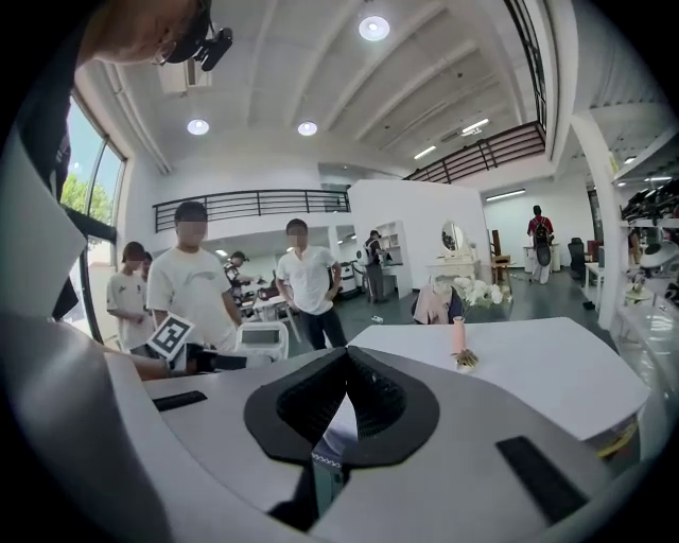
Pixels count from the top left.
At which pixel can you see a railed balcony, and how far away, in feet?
(255, 196), 13.2 ft
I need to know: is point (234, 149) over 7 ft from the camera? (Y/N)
Y
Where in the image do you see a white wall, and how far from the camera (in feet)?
(393, 213), 12.9 ft
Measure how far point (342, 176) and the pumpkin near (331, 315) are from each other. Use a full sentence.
I don't see any pumpkin in this image.
